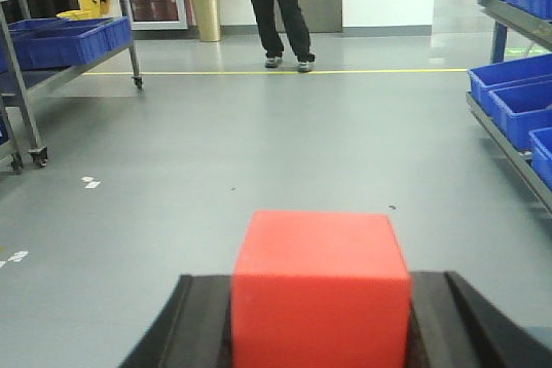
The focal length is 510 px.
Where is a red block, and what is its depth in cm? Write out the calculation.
Pixel: (321, 297)
Endpoints: (232, 314), (407, 320)
Apparent span = sqrt((407 - 232)**2 + (320 - 314)**2) = 175 px
Physical span ~ 3.3 cm
Depth = focal length * physical span / apparent span = 510 * 3.3 / 175 = 9.6 cm
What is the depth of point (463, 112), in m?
3.025
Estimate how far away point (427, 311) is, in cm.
10.7
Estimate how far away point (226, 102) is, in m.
3.338
